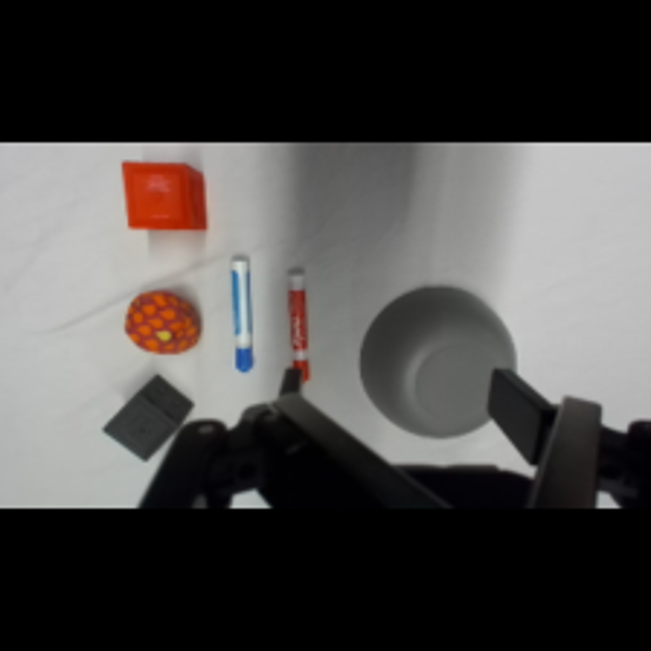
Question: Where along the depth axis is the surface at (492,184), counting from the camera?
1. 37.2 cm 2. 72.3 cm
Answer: 1. 37.2 cm

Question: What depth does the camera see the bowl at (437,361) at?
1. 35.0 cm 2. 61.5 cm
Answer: 1. 35.0 cm

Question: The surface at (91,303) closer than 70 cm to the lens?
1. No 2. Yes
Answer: 2. Yes

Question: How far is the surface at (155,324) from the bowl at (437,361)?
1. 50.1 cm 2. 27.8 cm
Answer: 2. 27.8 cm

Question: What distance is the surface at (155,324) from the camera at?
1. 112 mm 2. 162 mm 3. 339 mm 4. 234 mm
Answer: 3. 339 mm

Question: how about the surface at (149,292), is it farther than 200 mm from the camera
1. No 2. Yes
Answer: 2. Yes

